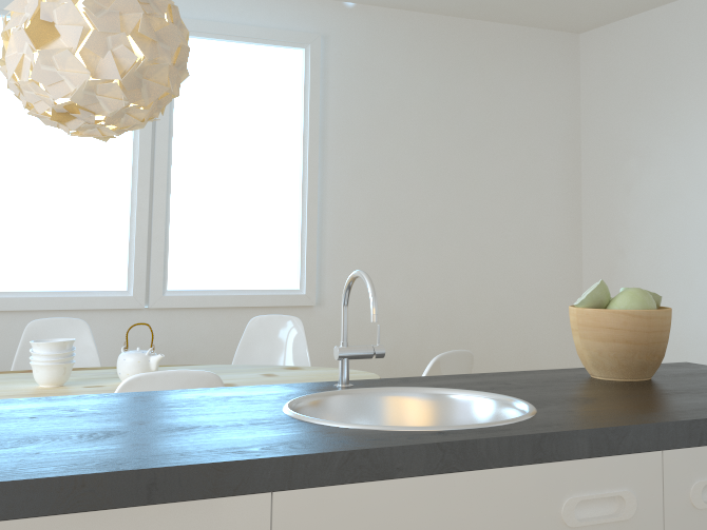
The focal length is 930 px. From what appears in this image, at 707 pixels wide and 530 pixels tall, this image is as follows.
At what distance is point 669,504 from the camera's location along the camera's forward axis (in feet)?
4.61

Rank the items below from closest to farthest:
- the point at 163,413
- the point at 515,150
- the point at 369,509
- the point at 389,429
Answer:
the point at 369,509, the point at 389,429, the point at 163,413, the point at 515,150

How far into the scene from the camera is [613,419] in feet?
4.66

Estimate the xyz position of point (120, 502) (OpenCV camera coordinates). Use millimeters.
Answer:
(-258, 262, 1098)

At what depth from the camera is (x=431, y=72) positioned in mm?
5715

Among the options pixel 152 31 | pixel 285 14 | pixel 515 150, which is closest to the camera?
pixel 152 31

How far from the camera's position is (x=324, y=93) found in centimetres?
544

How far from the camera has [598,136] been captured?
5.99 m

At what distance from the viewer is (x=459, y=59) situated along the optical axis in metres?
5.79

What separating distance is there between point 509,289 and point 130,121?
3310 millimetres

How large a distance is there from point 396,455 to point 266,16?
4.43 metres

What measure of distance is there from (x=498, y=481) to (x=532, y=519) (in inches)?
3.1

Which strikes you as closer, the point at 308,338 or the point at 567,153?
the point at 308,338

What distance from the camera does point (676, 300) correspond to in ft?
17.6

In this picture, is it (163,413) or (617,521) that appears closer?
(617,521)

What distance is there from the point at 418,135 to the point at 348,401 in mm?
4149

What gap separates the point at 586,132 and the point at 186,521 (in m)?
5.41

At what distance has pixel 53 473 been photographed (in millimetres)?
1085

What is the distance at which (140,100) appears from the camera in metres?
3.15

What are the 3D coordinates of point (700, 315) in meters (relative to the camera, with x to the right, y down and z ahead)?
(1.93, 0.28, 5.19)

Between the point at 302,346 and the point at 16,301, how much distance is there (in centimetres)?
147

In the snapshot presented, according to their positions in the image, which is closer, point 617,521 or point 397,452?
point 397,452

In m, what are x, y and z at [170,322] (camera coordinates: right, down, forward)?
(-0.97, 0.30, 5.13)
